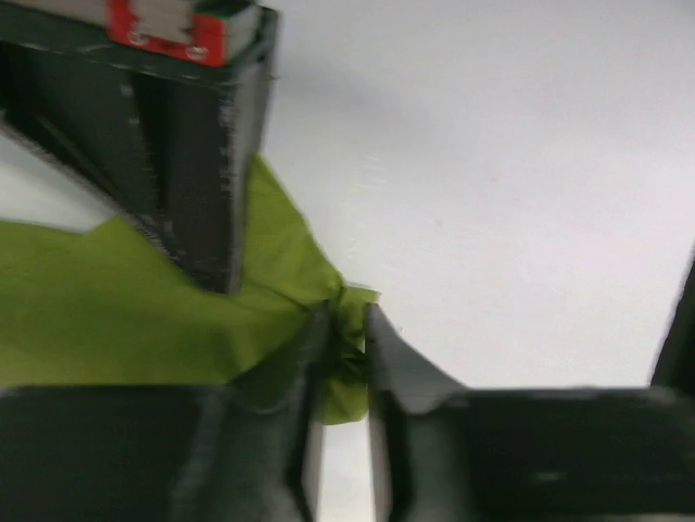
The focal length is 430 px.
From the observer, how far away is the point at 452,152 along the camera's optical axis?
0.171 m

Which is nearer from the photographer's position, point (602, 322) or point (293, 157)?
point (293, 157)

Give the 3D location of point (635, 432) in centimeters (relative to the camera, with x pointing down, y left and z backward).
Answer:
(1.3, -2.2, -3.2)

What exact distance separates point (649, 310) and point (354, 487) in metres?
0.162

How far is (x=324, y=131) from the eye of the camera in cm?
15.9

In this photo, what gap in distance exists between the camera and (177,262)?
13.9 centimetres

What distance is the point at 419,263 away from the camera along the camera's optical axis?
0.572 ft

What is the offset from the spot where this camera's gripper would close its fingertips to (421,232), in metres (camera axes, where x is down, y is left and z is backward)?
(-0.031, -0.031, -0.023)

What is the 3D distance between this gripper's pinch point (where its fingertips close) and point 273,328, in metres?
0.029

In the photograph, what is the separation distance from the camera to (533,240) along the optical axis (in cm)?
18.4

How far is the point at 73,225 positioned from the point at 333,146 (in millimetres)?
97

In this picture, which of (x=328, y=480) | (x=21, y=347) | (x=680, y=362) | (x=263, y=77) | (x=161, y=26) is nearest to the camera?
(x=161, y=26)

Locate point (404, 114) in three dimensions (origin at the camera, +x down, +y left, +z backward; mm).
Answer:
(-58, -21, -165)

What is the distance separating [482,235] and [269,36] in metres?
0.117

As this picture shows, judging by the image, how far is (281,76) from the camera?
153 mm

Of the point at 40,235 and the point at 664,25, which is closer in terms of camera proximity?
the point at 40,235

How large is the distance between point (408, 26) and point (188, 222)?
4.34 inches

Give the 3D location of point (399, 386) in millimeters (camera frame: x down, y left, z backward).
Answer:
(23, -9, -79)

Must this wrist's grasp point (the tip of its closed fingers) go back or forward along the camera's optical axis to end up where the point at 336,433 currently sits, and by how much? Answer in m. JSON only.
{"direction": "forward", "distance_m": 0.027}

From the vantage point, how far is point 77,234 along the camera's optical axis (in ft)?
0.466

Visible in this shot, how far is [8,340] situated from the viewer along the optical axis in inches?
5.25

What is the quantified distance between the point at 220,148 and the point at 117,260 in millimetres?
68

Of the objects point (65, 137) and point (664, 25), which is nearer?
point (65, 137)

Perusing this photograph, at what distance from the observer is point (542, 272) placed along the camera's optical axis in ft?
0.614

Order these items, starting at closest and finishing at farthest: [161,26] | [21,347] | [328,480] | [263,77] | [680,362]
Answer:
[161,26], [263,77], [21,347], [328,480], [680,362]

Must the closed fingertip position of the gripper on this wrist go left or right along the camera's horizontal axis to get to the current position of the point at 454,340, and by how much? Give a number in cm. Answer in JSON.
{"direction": "right", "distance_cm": 4.6}

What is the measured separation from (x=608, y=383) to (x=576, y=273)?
59 mm
